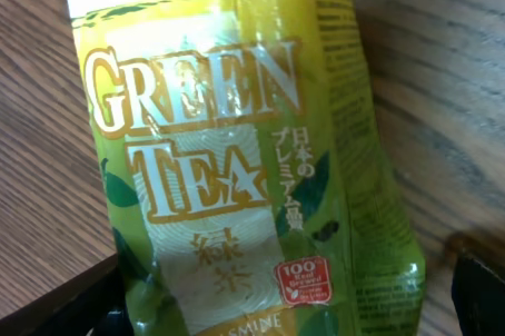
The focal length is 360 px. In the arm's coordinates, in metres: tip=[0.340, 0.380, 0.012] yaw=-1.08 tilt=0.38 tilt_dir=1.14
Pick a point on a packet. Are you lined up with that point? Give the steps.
Packet: pixel (266, 243)
Where the gripper would land: (298, 266)
Gap right in the image ~ -0.001 m
Gap up in the image ~ 0.017 m
Image right, in the arm's axes = (cos(yaw), sin(yaw)) = (cos(-1.08), sin(-1.08)) = (0.471, -0.882)
Image up, in the arm's axes = (-sin(yaw), cos(yaw)) = (0.882, 0.471)
Move = gap right * image right + gap up * image up = -0.001 * (0.471, -0.882) + 0.017 * (0.882, 0.471) = (0.015, 0.009) m
New position = tip + move = (0.340, 0.380) + (0.015, 0.009) = (0.355, 0.389) m
Length of the move = sqrt(0.015**2 + 0.009**2) = 0.017 m
Lined up (within 0.02 m)? 0.017 < 0.02, so yes
